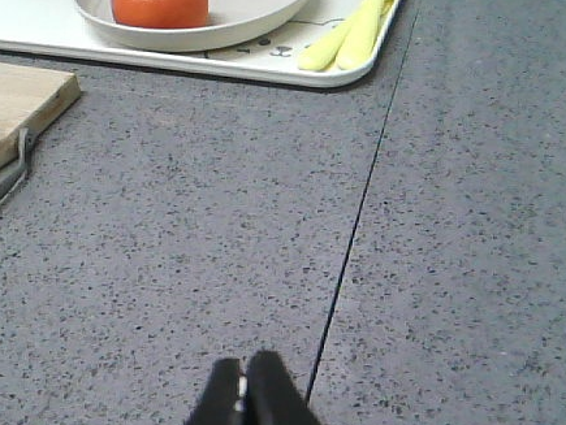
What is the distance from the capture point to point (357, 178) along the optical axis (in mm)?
367

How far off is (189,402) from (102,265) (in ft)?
0.31

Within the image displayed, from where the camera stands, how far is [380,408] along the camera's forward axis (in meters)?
0.25

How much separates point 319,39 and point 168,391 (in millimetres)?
317

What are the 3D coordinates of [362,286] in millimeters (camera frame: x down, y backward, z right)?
(35, -304, 37)

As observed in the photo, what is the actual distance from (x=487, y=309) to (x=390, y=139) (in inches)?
5.45

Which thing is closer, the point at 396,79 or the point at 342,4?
the point at 396,79

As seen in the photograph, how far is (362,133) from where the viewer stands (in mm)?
402

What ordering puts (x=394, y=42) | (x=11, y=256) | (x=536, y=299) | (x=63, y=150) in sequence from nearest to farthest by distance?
(x=536, y=299) → (x=11, y=256) → (x=63, y=150) → (x=394, y=42)

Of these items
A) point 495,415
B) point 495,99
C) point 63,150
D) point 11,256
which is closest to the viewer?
point 495,415

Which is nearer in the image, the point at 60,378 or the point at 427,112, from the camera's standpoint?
the point at 60,378

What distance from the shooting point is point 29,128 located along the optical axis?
0.40m

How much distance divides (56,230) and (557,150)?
286 mm

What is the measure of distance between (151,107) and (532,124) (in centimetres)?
24.4

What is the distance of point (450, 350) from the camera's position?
275 millimetres

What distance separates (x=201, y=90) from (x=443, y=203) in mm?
192

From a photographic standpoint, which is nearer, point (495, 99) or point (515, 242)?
point (515, 242)

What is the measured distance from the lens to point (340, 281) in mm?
309

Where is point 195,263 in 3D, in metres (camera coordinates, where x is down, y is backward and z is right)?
(0.025, -0.318, -0.044)

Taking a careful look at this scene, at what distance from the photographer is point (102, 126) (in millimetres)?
416

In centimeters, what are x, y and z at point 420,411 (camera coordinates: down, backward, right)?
(7.8, -25.4, 5.4)

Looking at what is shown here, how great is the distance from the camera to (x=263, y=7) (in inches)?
21.40

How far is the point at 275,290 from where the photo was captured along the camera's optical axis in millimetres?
302
